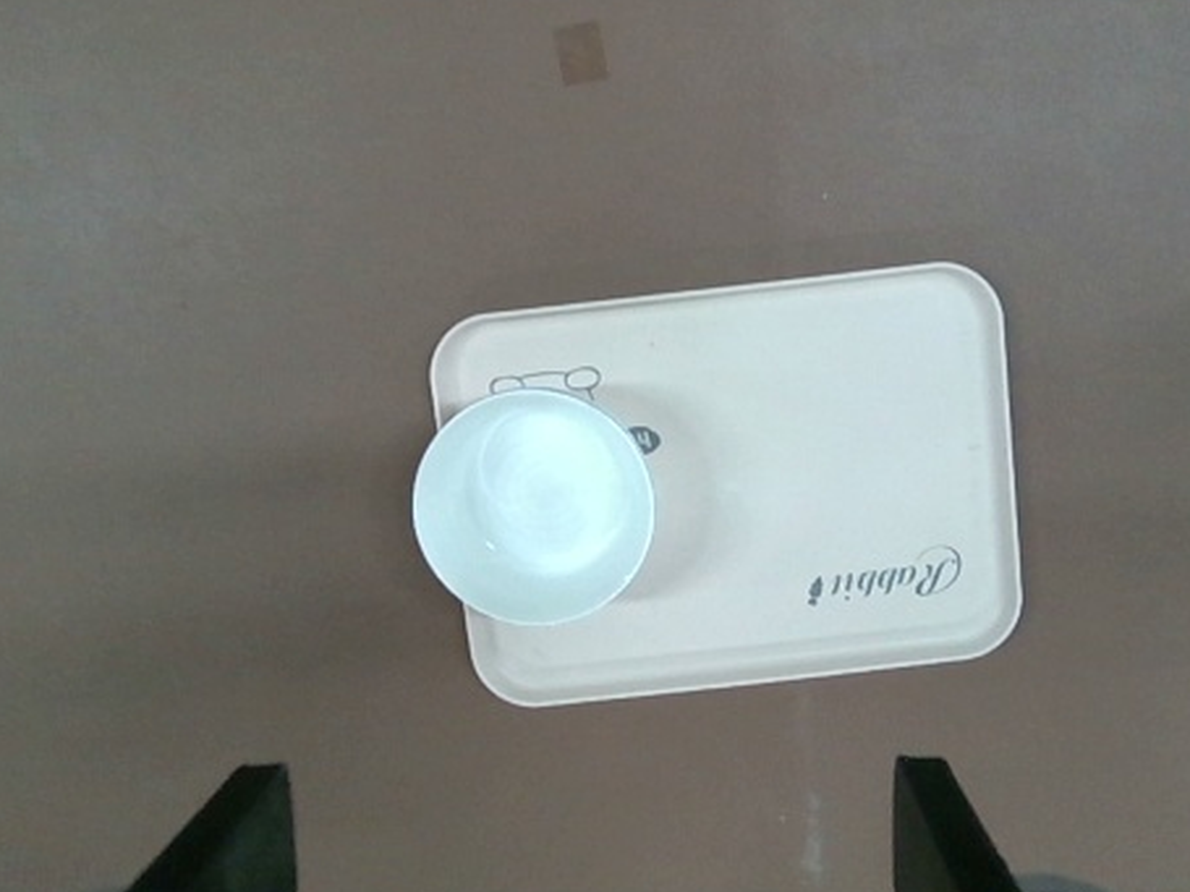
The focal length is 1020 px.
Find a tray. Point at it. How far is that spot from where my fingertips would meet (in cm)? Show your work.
Where the fingertips would meet: pixel (598, 779), depth ≈ 16.4 cm
Tray: pixel (819, 422), depth ≈ 54.9 cm
Ahead = object depth - fingertip depth = 54.9 - 16.4 = 38.5 cm
Right of the fingertips ≈ 9.6 cm
Down from the fingertips ≈ -4.8 cm
Distance = sqrt(ahead^2 + right^2 + down^2) = sqrt(38.5^2 + 9.6^2 + (-4.8)^2) = 40.0 cm
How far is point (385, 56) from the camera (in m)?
0.524
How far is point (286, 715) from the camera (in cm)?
57.2
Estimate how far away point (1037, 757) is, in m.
0.575
